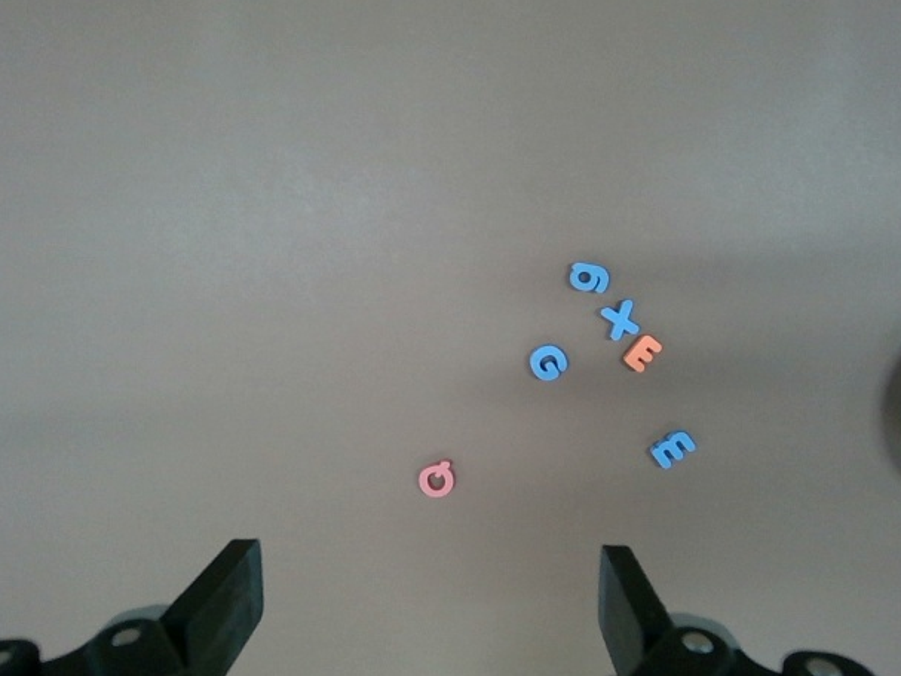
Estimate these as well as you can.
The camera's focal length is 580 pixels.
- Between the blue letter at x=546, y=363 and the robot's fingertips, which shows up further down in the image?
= the robot's fingertips
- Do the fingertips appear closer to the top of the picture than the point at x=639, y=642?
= yes
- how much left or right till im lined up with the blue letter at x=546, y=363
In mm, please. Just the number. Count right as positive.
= 82
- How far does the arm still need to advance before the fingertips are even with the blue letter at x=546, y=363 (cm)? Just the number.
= 36.9
